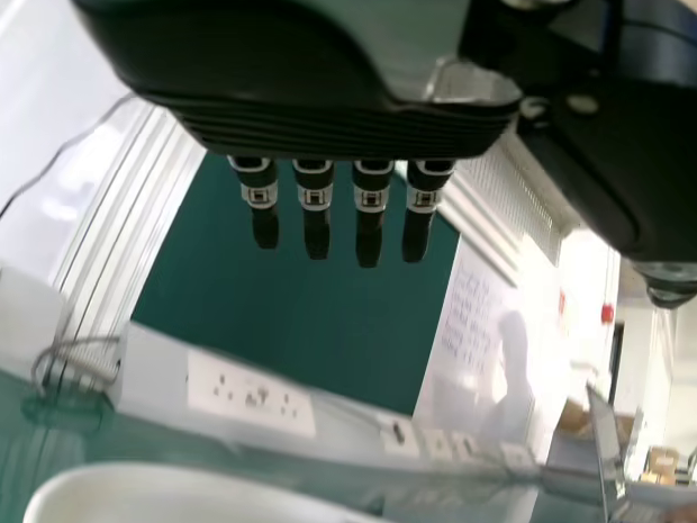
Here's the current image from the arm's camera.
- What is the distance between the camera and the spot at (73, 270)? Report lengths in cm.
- about 45.1 cm
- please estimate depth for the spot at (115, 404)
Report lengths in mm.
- about 398 mm
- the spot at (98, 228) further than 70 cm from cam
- no
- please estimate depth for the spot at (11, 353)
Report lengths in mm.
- about 328 mm
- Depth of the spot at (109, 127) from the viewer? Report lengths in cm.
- about 48.2 cm
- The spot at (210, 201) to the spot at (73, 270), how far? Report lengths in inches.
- about 7.9 in
